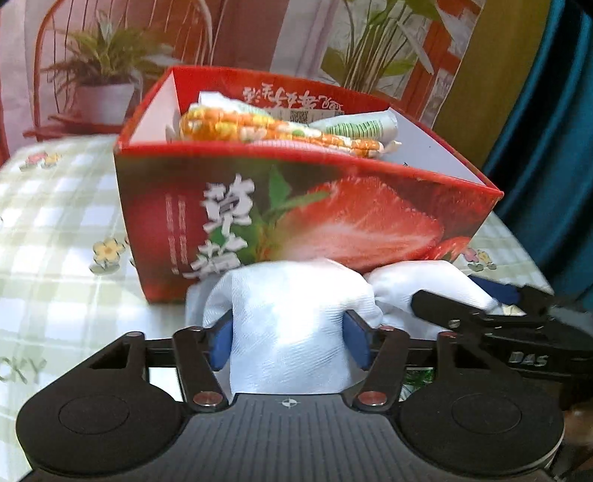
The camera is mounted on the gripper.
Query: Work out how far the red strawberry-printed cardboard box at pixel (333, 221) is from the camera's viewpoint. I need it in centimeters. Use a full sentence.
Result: From the viewpoint of this photo, the red strawberry-printed cardboard box at pixel (333, 221) is 17cm away.
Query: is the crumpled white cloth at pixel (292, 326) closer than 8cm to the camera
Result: no
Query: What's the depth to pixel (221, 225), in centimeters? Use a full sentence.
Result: Pixel (221, 225) has a depth from the camera of 15cm.
